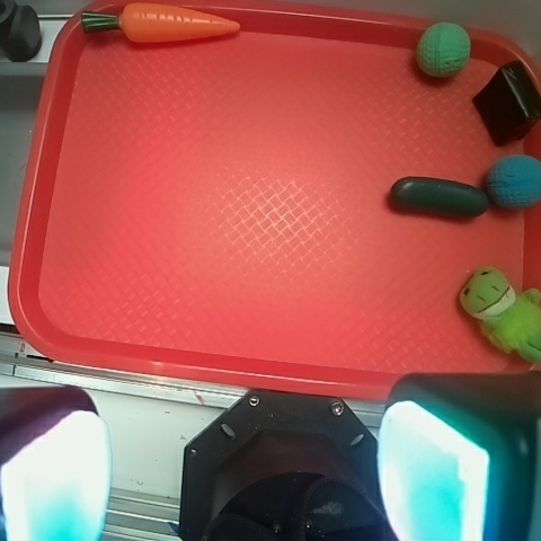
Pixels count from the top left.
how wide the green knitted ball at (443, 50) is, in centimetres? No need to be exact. 4 centimetres wide.
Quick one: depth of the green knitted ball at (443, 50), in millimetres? It's 266 millimetres away.
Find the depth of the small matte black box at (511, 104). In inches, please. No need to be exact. 10 inches, roughly.
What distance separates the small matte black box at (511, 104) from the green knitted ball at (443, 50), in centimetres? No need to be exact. Just about 7 centimetres.
